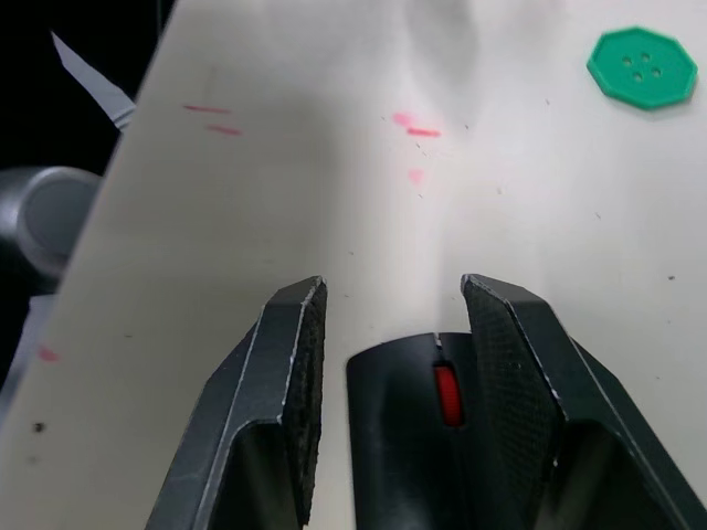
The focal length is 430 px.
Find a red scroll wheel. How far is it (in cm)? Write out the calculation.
Position in the image: (444, 393)
Edges: (444, 365), (454, 427)
Size in pixels = √((454 - 444)² + (427 - 365)²) = 63 px
Actual size ≈ 1.7 cm
Distance from the camera = focal length · actual size / size in pixels = 430 · 1.7 / 63 = 11.6 cm
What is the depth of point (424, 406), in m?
0.121
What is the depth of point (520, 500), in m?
0.070
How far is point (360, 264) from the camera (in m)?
0.171
